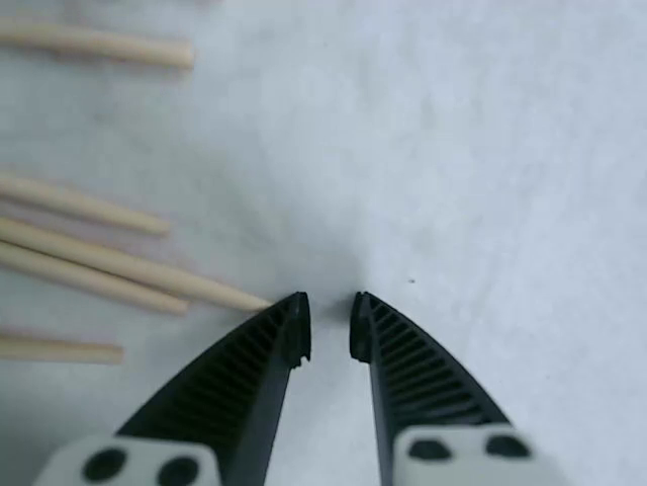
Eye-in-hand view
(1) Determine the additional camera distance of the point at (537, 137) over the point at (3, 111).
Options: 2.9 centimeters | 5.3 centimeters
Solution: 2.9 centimeters
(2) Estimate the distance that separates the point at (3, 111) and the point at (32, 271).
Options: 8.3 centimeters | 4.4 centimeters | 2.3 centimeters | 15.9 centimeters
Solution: 4.4 centimeters
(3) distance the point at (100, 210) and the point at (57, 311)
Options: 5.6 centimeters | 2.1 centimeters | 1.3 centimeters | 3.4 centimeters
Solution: 3.4 centimeters
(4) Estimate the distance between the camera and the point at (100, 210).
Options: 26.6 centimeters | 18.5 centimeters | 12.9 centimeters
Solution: 12.9 centimeters
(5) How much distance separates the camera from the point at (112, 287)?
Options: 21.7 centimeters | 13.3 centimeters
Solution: 13.3 centimeters
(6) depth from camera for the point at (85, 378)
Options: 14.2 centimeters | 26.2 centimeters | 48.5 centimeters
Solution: 14.2 centimeters
